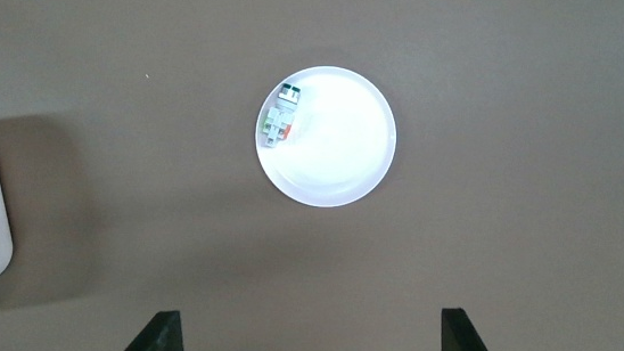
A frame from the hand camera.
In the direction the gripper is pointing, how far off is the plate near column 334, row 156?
43.7 centimeters

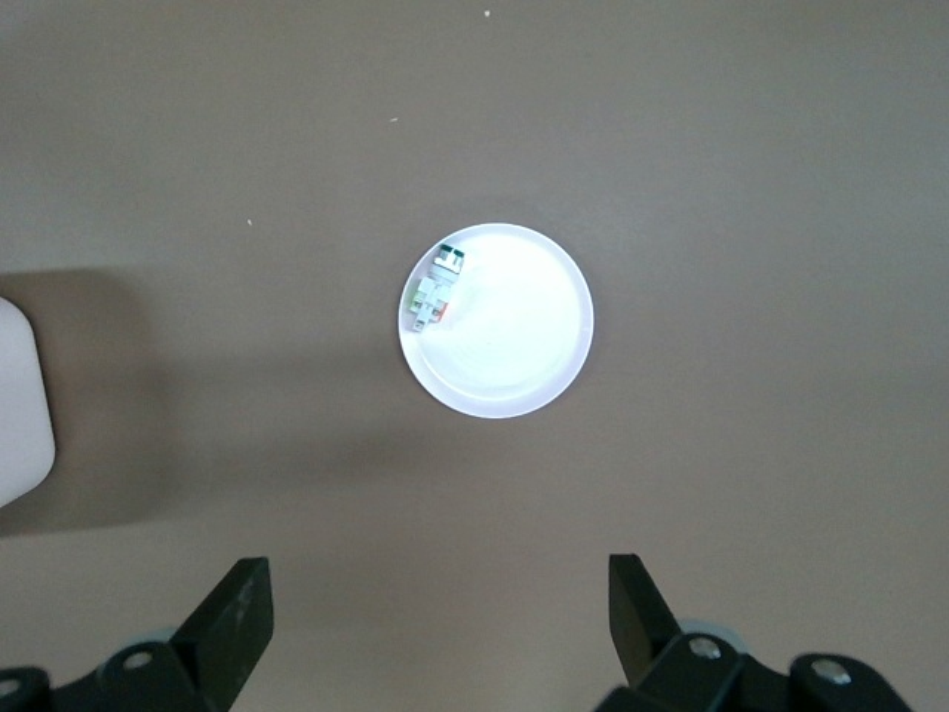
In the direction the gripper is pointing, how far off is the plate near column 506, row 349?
40.2 centimeters

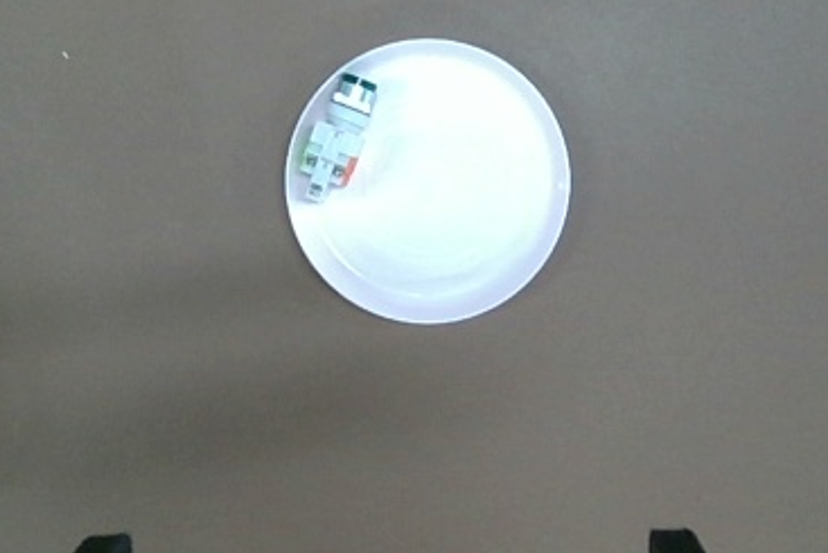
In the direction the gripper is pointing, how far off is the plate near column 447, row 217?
42.5 centimeters

